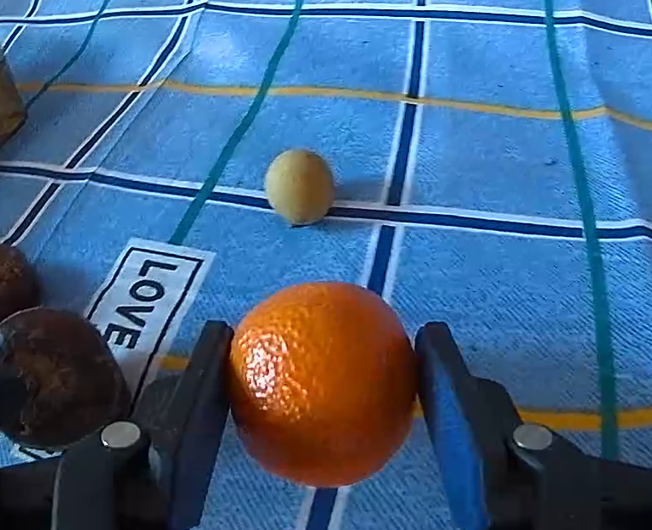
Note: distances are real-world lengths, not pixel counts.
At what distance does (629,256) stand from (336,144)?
134 mm

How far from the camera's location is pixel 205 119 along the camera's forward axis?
24.6 centimetres

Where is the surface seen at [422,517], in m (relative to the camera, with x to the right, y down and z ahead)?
(0.025, 0.067, 0.124)

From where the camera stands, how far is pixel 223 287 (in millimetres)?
179

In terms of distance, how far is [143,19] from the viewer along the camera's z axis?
0.31 meters

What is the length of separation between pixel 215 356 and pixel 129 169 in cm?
14.9

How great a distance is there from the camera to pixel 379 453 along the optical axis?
101 mm

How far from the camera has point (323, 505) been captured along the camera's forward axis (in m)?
0.13

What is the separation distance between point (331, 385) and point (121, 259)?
0.12 meters

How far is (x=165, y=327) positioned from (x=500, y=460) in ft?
0.40

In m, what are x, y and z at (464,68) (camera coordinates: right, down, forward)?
(0.075, -0.103, 0.257)

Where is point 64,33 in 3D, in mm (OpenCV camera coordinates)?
(-196, -167, 324)

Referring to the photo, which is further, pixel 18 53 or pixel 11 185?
pixel 18 53

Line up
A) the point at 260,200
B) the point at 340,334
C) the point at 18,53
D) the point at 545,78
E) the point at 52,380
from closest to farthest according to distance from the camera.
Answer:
the point at 340,334
the point at 52,380
the point at 260,200
the point at 545,78
the point at 18,53

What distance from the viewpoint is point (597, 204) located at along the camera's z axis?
0.622 feet

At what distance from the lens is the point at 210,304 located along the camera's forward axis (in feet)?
0.57

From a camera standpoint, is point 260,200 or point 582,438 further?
point 260,200

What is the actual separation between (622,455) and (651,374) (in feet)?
0.10

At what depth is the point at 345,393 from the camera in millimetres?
97

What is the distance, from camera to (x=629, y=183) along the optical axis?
19.3 cm

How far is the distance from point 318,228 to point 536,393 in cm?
9.8

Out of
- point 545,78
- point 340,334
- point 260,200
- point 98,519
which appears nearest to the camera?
point 98,519
